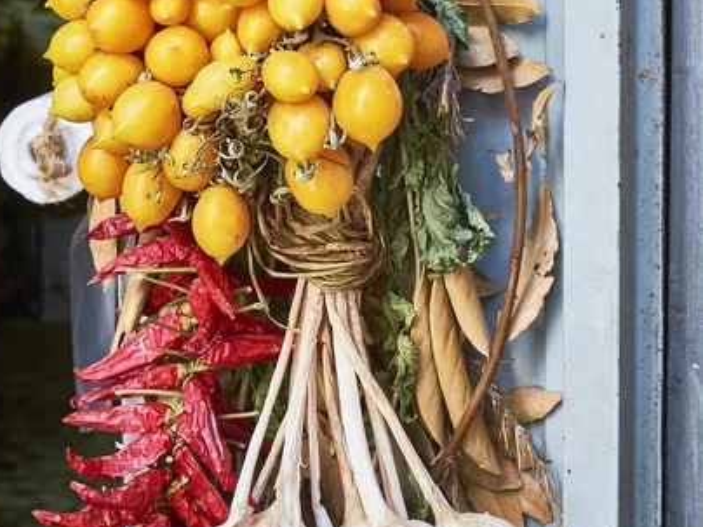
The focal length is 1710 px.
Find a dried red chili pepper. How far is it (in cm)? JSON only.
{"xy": [134, 385], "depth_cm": 113.7}
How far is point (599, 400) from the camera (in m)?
1.113
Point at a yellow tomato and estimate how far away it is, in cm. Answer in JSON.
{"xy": [368, 105], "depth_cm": 100.3}
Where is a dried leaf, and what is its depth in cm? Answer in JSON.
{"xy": [456, 376], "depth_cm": 113.4}
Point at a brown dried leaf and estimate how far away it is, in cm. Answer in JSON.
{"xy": [536, 265], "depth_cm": 114.3}
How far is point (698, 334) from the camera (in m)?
1.186
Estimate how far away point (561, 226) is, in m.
1.146
